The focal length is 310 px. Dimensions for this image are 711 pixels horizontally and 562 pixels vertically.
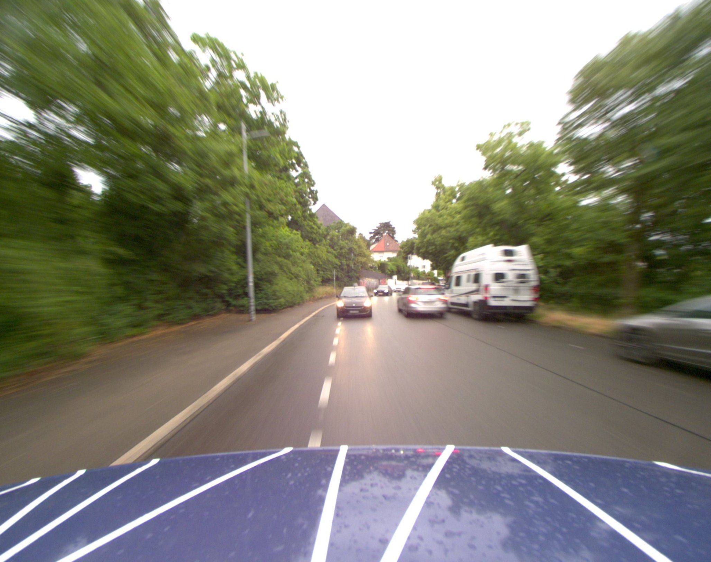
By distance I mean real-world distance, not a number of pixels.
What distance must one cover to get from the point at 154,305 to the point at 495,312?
40.9ft

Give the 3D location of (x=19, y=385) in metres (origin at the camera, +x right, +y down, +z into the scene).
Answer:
(-5.77, 1.80, 5.15)

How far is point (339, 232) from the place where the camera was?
145ft

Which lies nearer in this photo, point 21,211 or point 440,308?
point 21,211

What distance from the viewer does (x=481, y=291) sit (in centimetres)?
1266

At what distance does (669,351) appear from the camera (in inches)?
211

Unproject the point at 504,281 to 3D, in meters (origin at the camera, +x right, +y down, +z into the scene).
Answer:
(5.73, 0.05, 12.40)

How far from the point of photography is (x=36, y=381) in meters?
5.39

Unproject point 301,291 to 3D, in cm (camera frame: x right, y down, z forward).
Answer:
(-370, 75, 2129)

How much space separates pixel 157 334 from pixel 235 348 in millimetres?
4298

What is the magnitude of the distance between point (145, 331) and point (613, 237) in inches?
695

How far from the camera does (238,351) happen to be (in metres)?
7.63

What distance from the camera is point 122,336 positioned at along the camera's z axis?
28.4 feet

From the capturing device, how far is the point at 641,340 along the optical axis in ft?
19.4

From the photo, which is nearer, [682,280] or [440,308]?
[440,308]

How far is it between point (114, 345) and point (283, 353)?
464cm

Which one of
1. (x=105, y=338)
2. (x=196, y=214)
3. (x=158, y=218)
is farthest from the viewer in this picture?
(x=158, y=218)

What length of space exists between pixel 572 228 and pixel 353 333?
12.9 meters

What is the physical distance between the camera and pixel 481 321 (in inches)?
516

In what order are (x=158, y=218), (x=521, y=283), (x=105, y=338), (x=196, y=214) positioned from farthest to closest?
1. (x=521, y=283)
2. (x=158, y=218)
3. (x=196, y=214)
4. (x=105, y=338)

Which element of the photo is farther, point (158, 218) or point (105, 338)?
point (158, 218)

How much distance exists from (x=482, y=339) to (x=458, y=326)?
2.73 m

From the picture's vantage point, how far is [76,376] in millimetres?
5775
